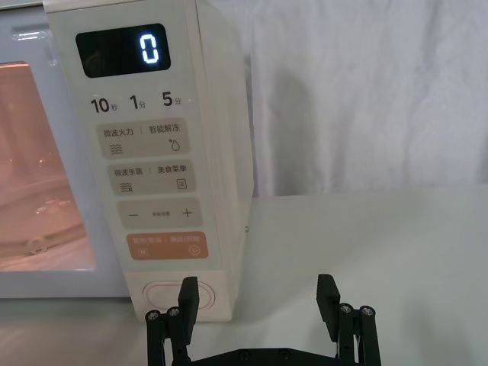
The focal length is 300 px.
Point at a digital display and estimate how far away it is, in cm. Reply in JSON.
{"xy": [131, 49], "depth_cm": 16.7}
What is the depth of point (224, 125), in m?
0.241
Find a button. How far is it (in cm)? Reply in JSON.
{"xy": [171, 213], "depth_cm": 20.7}
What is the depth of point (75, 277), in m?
0.273
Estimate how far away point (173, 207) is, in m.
0.205
